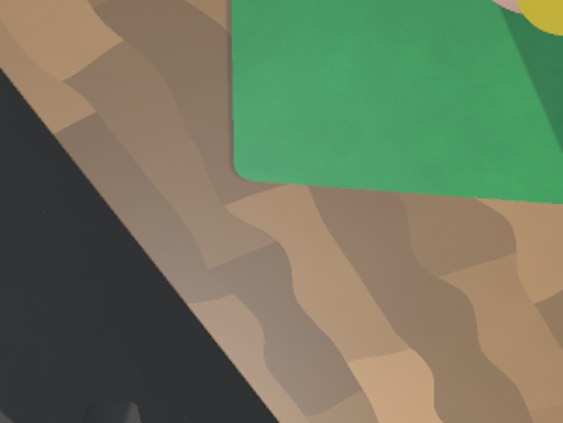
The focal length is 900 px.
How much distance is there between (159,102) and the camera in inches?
16.65

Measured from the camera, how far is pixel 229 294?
1.595 feet

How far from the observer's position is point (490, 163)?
0.420 metres

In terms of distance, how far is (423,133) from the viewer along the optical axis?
415 millimetres

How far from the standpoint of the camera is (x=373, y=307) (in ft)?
1.578

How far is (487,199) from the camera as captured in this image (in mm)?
433

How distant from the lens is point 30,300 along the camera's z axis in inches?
31.89

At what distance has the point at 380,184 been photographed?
1.423 ft
